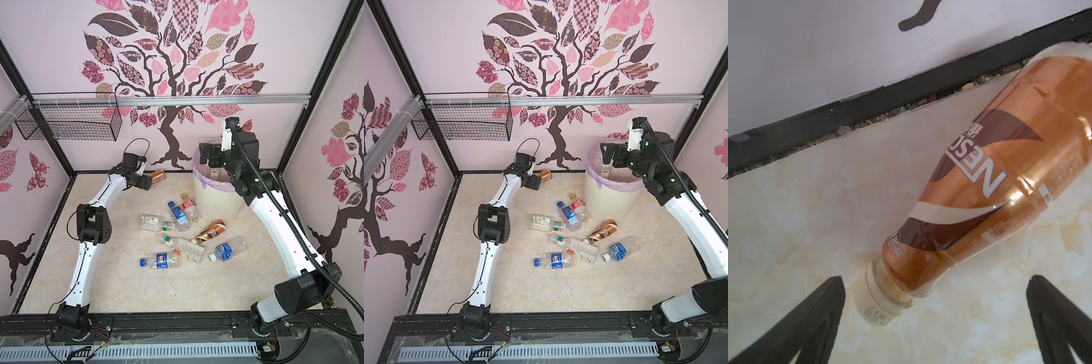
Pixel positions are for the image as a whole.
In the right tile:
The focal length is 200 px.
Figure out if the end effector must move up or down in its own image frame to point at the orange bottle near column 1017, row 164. up
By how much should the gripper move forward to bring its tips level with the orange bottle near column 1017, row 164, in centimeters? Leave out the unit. 2
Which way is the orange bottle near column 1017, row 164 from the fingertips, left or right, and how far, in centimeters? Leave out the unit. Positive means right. 4
